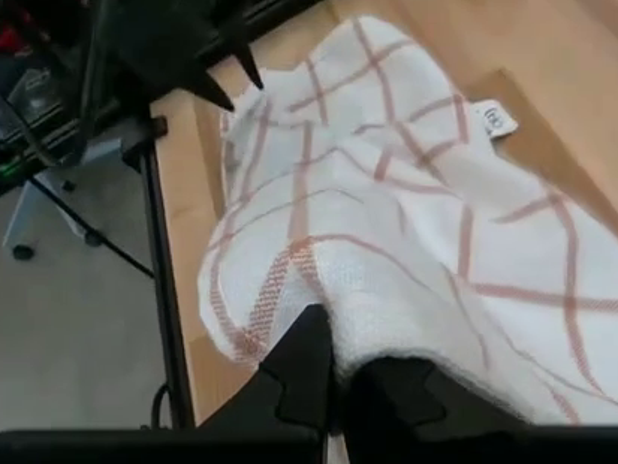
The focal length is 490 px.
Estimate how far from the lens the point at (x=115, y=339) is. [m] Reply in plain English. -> Relative to the camera, the point at (x=115, y=339) sits at a depth of 1.505 m.
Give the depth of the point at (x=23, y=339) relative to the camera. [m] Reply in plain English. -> The camera is separated from the point at (x=23, y=339) by 1.669 m.
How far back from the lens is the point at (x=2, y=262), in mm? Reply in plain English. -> From where the picture was taken, the point at (x=2, y=262) is about 1928 mm away.
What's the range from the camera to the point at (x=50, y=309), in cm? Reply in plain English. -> In camera coordinates, the point at (x=50, y=309) has a depth of 168.7 cm.
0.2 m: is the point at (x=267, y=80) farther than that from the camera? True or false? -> true
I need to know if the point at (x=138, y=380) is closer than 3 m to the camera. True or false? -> true
